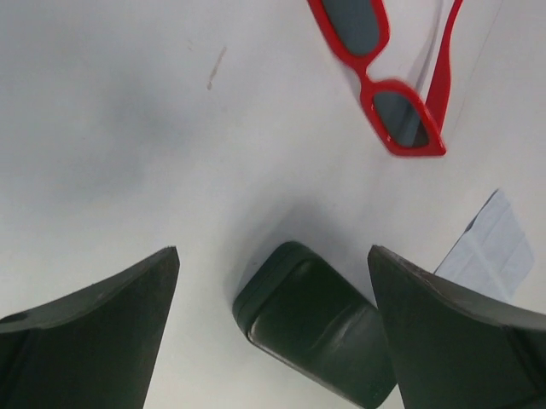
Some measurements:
the spot at (78, 139) z-depth (cm) ... 16.1
distance from the spot at (78, 139) to the spot at (311, 300) (cm) ... 16.1
closer one (the spot at (124, 106), the spot at (306, 188)) ... spot at (124, 106)
the spot at (212, 218) depth estimate (cm) ... 20.1
which nearer the spot at (331, 37) or the spot at (322, 198) ... spot at (331, 37)
the spot at (311, 300) distance to camera (cm) ... 21.5
distance from the spot at (124, 106) to the spot at (331, 37) (cm) ... 12.7
